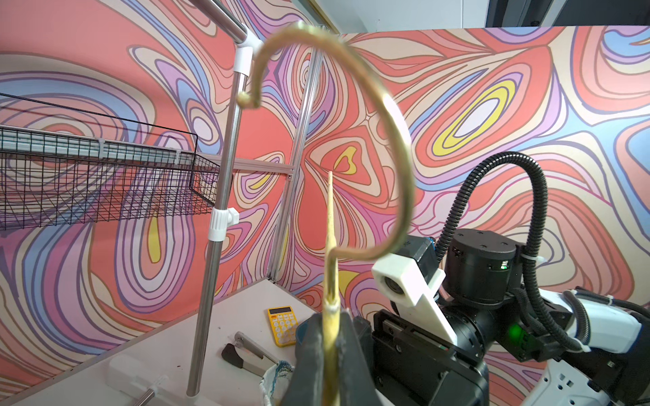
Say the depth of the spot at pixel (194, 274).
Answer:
27.7 in
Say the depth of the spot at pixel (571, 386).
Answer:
14.0 in
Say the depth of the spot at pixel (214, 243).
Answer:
14.9 in
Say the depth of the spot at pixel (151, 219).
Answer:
22.2 in
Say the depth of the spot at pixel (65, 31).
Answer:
14.8 in
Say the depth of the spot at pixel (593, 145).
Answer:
20.2 in
